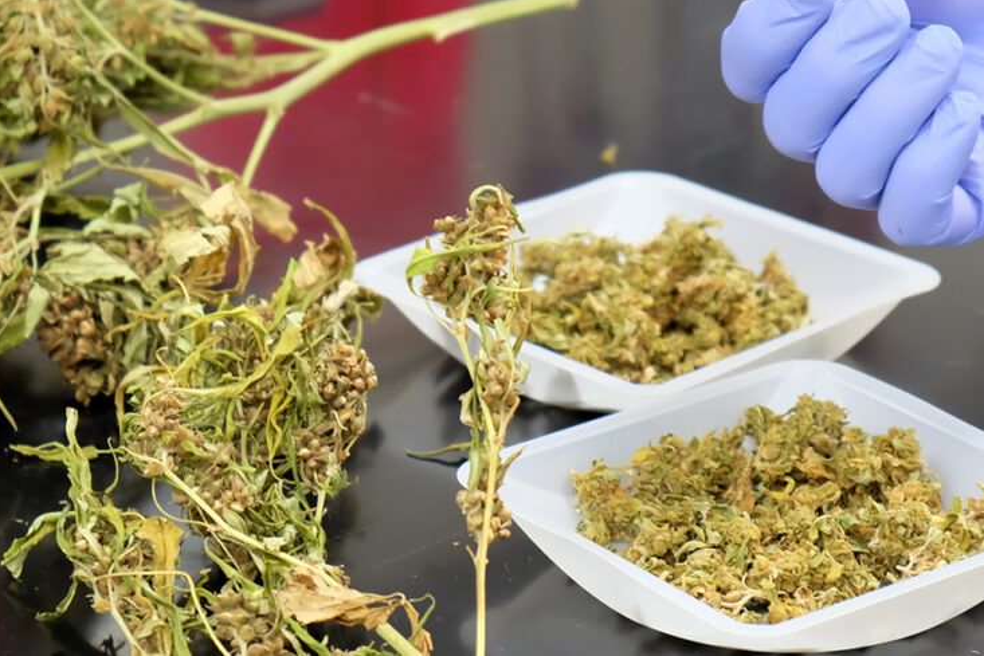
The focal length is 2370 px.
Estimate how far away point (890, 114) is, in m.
0.422
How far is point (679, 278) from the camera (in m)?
0.482
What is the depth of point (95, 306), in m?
0.439
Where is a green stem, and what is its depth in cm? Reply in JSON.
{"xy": [289, 86], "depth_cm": 53.2}
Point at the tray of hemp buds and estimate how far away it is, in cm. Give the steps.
Pixel: (670, 287)
Edges: (361, 283), (936, 283)
Size in the image = 936 - 361 = 575 px
Physical size ~ 11.6 cm
Depth = focal length * physical size / size in the image = 2370 * 11.6 / 575 = 47.8 cm
